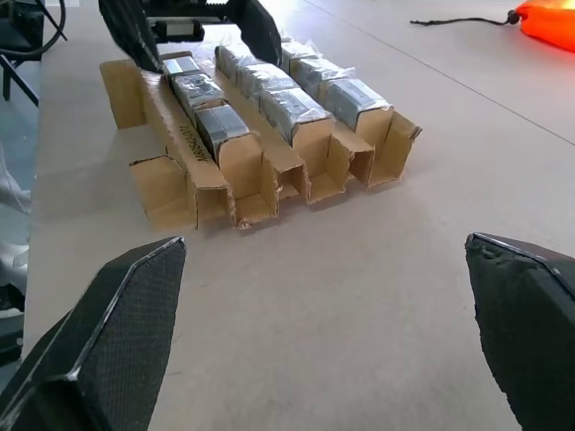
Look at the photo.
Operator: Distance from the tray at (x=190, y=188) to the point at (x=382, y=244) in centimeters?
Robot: 10.8 cm
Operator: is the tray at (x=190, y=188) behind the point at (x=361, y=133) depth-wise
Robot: no
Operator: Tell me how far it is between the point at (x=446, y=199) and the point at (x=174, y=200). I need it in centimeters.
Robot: 16.7 cm
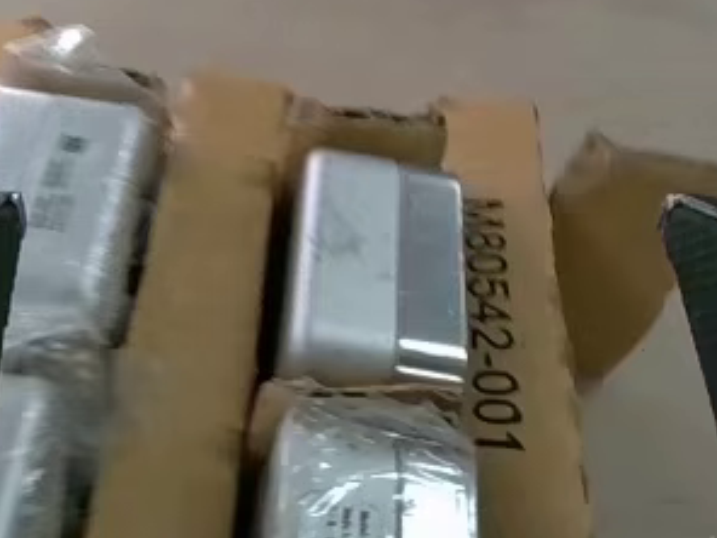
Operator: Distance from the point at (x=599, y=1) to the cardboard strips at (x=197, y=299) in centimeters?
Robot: 16.5 cm
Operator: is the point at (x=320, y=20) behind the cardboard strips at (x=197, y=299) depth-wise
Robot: yes
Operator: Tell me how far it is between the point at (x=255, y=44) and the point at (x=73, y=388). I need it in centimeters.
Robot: 12.6 cm
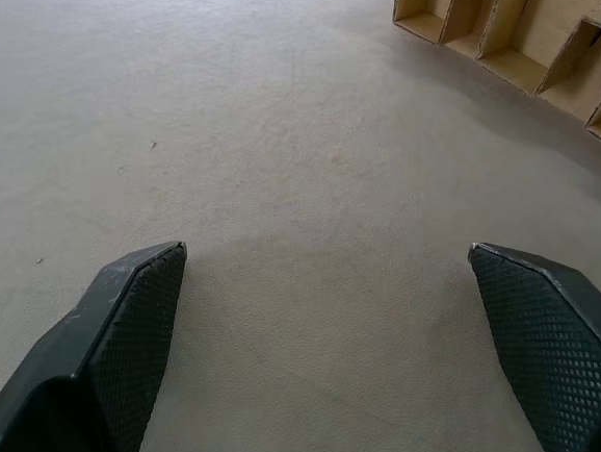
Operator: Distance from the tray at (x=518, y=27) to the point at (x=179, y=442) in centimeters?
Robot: 16.6 cm
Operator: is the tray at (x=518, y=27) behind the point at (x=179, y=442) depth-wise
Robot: yes
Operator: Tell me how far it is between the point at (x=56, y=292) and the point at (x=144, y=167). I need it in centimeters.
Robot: 4.4 cm
